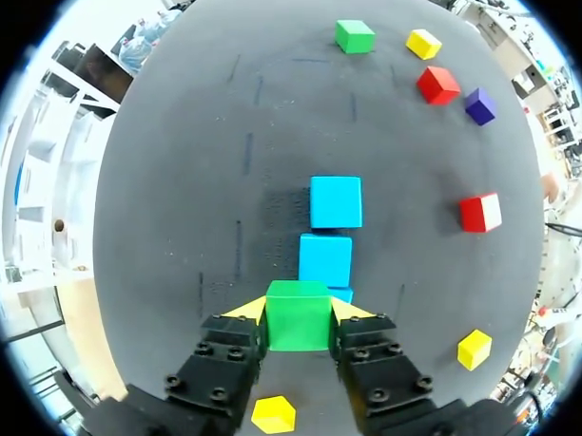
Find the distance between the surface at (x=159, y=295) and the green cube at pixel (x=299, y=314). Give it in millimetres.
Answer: approximately 145 mm
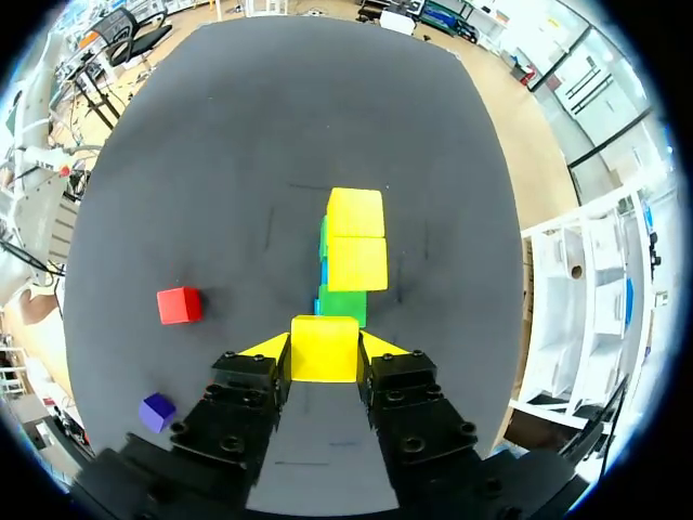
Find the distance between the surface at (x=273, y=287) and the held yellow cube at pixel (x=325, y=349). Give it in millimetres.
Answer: approximately 108 mm
